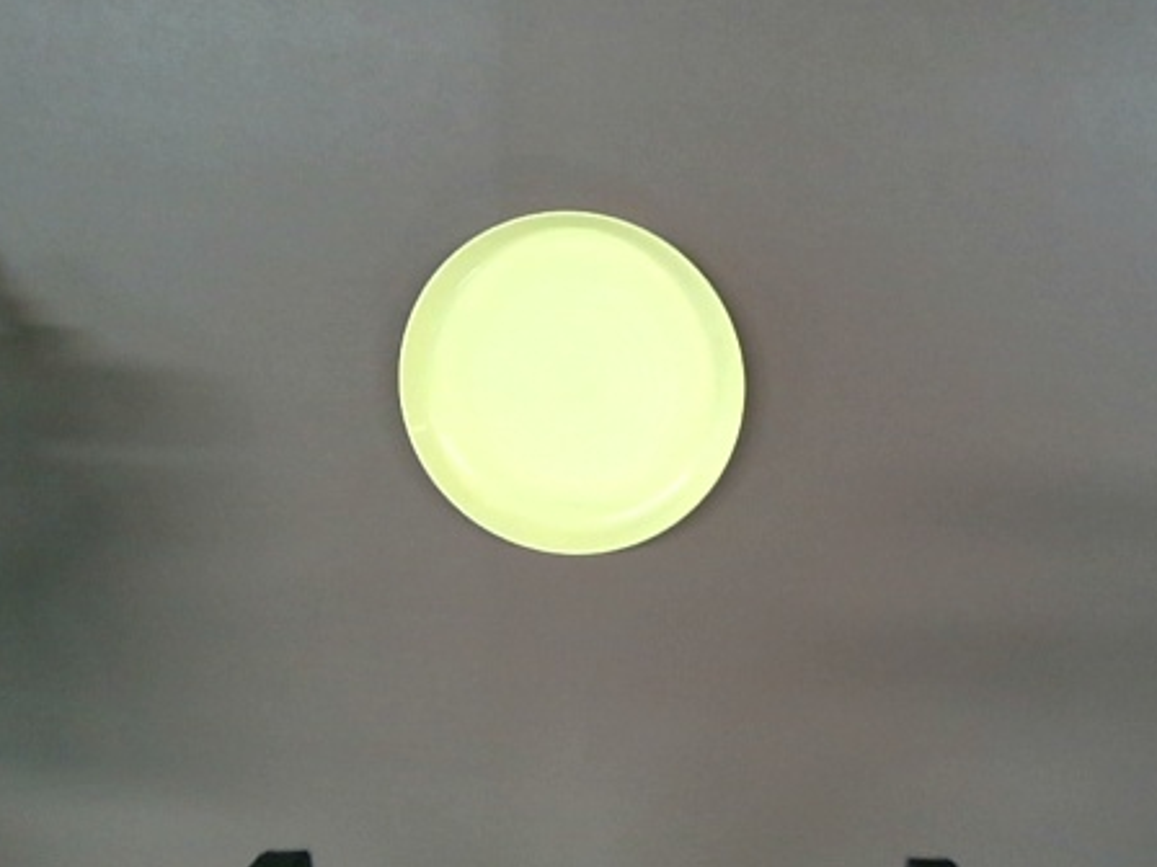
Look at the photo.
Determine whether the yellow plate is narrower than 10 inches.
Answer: yep
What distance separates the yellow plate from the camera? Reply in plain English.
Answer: It's about 21.4 inches away.
